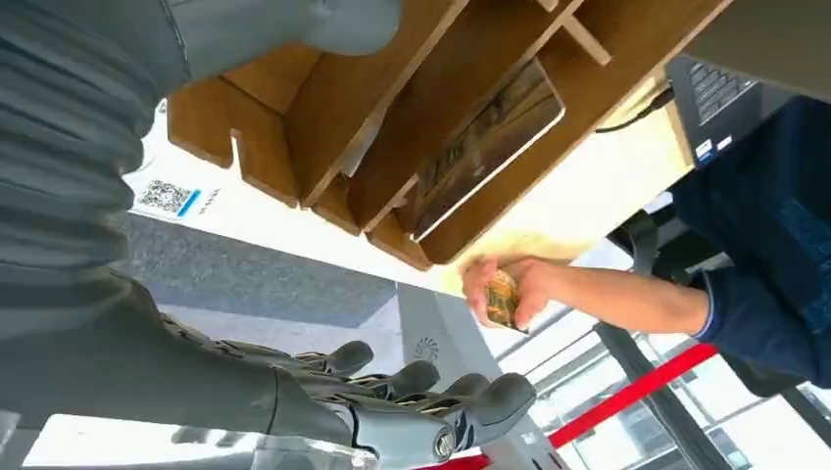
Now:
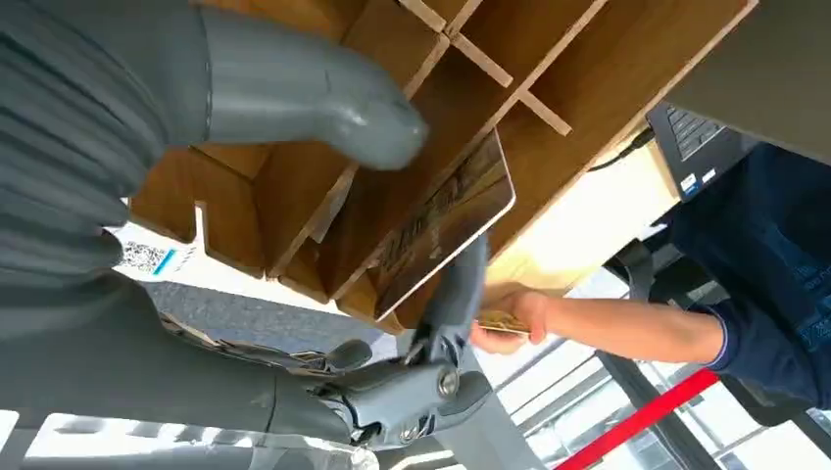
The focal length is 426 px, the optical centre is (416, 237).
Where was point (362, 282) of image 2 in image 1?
[390, 218]
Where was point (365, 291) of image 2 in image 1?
[393, 226]
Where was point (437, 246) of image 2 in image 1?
[480, 165]
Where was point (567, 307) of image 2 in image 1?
[571, 276]
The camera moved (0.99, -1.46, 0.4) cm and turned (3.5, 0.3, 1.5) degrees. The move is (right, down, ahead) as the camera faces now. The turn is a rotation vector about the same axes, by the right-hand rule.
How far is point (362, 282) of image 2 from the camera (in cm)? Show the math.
In image 1: (390, 218)
Lens distortion: small
Corrected for the turn = (390, 218) rotated by (-3.5, -0.3, -1.5) degrees = (388, 245)
Disparity in y = 245 − 282 = -37 px
Pixels from centre = 245 − 237 = 8 px
Depth = (focal length × move down − pixels from centre × move ahead) ÷ disparity = (426 × (-1.46) − 8 × 0.4) ÷ (-37) = (-621.96 − 3.2) ÷ (-37) = -625.16 ÷ (-37) = 16.9 cm
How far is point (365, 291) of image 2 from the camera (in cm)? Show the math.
In image 1: (393, 226)
Lens distortion: small
Corrected for the turn = (393, 226) rotated by (-3.5, -0.3, -1.5) degrees = (391, 253)
Disparity in y = 253 − 291 = -38 px
Pixels from centre = 253 − 237 = 16 px
Depth = (focal length × move down − pixels from centre × move ahead) ÷ disparity = (426 × (-1.46) − 16 × 0.4) ÷ (-38) = (-621.96 − 6.4) ÷ (-38) = -628.36 ÷ (-38) = 16.5 cm
